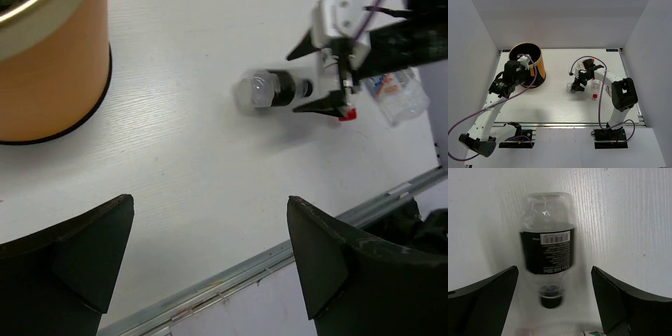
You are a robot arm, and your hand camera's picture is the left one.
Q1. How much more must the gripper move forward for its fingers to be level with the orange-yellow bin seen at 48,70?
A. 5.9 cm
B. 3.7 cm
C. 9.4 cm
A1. C. 9.4 cm

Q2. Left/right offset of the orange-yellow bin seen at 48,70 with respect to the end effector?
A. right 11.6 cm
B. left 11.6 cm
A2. B. left 11.6 cm

